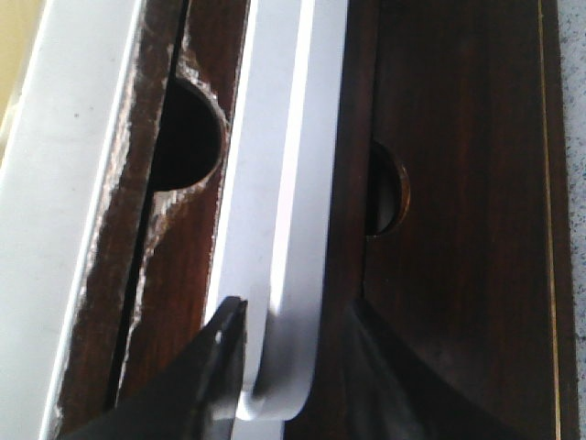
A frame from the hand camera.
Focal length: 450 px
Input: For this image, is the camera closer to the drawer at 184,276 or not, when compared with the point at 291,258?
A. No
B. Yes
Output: A. No
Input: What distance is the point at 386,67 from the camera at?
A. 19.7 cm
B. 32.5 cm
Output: A. 19.7 cm
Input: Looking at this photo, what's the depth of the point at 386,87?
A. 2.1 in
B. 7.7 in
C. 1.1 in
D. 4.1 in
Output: B. 7.7 in
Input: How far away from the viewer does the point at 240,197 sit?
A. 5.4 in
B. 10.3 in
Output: A. 5.4 in
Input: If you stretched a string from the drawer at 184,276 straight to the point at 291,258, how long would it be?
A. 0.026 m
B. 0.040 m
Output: B. 0.040 m
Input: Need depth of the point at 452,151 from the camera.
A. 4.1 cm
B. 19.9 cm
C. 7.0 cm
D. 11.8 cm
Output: B. 19.9 cm
